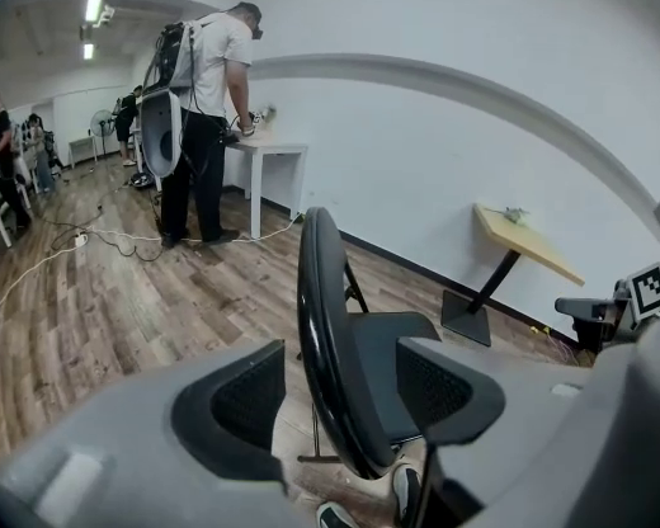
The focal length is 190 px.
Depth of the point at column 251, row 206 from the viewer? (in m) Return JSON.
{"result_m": 1.388}

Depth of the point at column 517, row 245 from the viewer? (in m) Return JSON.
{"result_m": 0.620}

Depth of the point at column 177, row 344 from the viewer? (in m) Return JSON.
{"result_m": 0.778}

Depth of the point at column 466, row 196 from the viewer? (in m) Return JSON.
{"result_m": 1.107}

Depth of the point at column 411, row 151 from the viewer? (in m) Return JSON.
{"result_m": 1.155}

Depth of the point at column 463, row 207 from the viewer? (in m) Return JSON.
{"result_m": 1.150}

